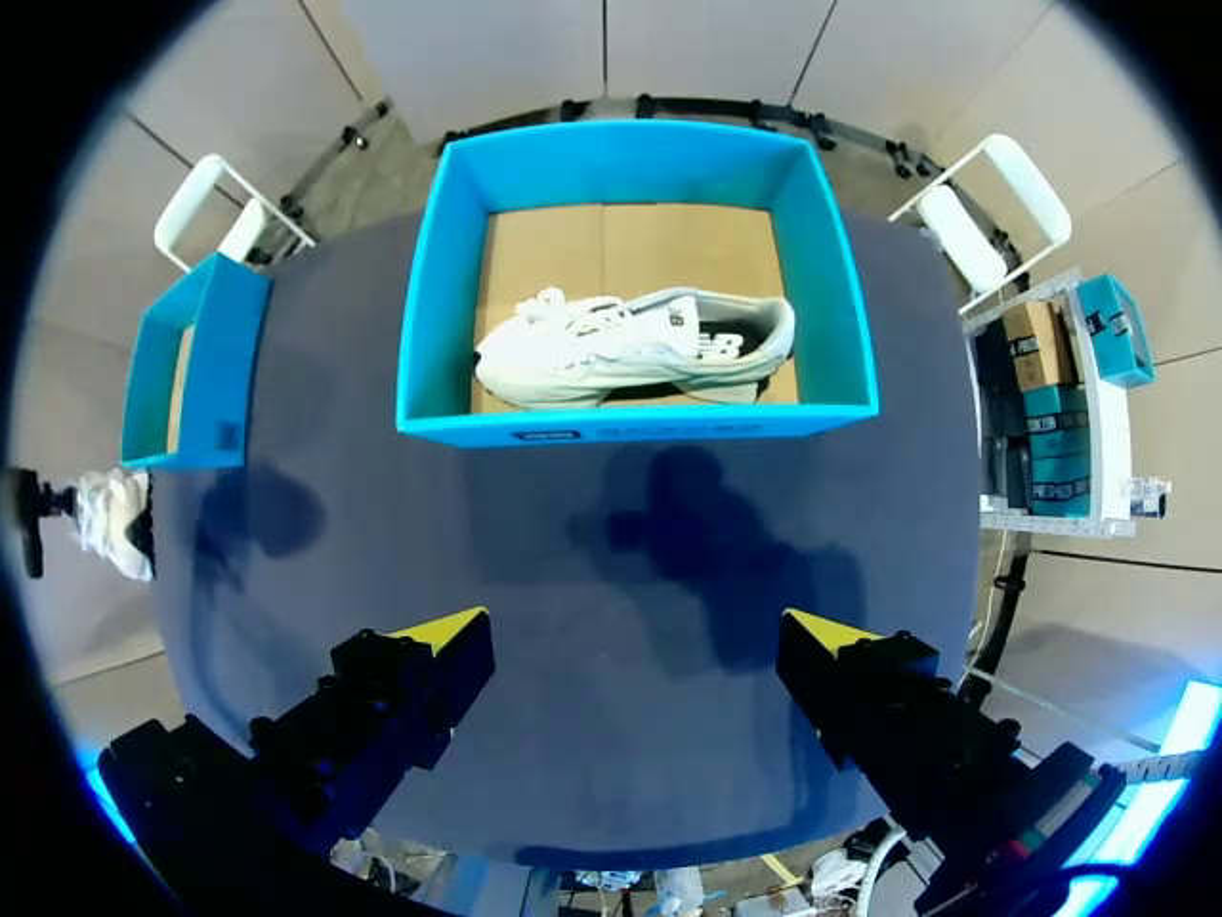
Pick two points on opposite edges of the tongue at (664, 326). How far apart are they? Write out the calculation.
True size ≈ 4.9 cm
Endpoints: (634, 326), (697, 326)
Size in pixels = 697 - 634 = 63 px
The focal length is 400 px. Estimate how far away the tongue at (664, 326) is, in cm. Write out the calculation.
Depth = focal length × true size / size in pixels = 400 × 4.9 / 63 = 31.1 cm
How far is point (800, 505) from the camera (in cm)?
41.1
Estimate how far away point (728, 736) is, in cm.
39.7
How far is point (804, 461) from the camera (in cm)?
41.3
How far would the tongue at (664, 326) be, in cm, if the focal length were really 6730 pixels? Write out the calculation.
Depth = focal length × true size / size in pixels = 6730 × 4.9 / 63 = 523.4 cm
